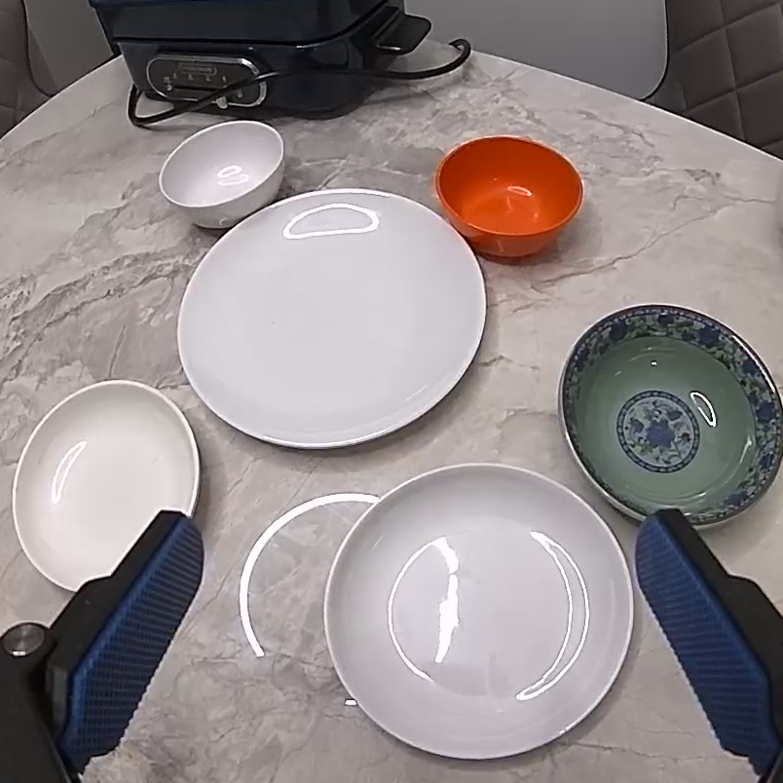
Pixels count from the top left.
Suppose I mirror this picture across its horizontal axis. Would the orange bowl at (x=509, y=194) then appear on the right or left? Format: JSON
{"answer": "right"}
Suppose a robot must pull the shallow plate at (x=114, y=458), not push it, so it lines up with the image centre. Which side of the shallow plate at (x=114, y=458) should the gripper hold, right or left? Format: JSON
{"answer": "right"}
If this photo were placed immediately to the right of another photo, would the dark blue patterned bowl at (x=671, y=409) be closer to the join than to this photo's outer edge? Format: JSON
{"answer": "no"}
